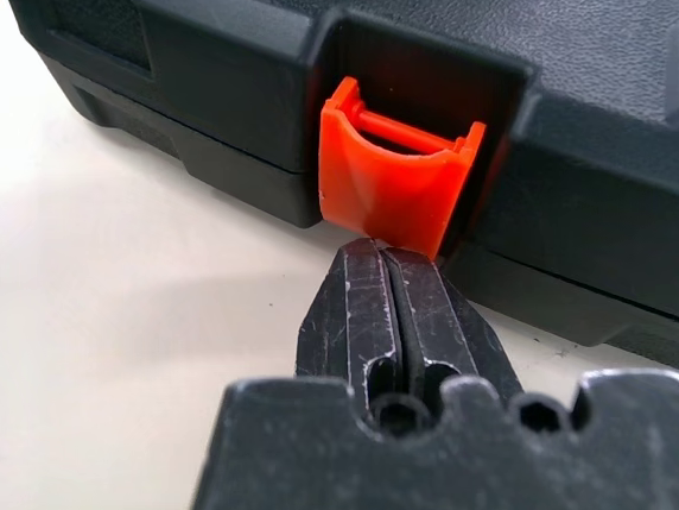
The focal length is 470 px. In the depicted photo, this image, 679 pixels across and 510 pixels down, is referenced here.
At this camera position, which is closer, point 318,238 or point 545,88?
point 545,88

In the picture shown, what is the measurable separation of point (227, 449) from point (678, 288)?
0.08m

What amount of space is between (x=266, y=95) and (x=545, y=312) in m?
0.07

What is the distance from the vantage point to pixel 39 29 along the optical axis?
4.21 inches

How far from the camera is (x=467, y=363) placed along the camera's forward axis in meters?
0.06

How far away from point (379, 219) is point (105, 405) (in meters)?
0.07

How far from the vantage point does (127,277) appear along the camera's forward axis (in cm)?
12.0

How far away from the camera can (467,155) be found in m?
0.07

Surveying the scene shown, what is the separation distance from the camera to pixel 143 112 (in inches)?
4.36

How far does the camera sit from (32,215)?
0.13m

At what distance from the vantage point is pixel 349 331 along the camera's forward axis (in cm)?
6.5

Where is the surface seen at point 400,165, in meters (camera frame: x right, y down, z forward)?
(0.010, -0.014, 0.074)

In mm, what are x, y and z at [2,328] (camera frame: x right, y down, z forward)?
(-80, 18, 113)

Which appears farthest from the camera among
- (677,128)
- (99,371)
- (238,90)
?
(99,371)

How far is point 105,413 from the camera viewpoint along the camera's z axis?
10.4 cm

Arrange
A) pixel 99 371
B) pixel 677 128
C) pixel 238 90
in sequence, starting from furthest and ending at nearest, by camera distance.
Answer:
pixel 99 371, pixel 238 90, pixel 677 128

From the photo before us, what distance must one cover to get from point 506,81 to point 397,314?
0.04m

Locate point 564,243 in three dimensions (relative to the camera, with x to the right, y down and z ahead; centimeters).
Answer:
(3.9, -0.2, 8.1)

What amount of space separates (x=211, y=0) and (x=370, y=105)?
0.03 metres

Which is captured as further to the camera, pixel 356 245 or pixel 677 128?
pixel 356 245

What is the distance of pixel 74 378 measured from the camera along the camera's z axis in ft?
0.35

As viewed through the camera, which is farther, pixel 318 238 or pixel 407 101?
pixel 318 238
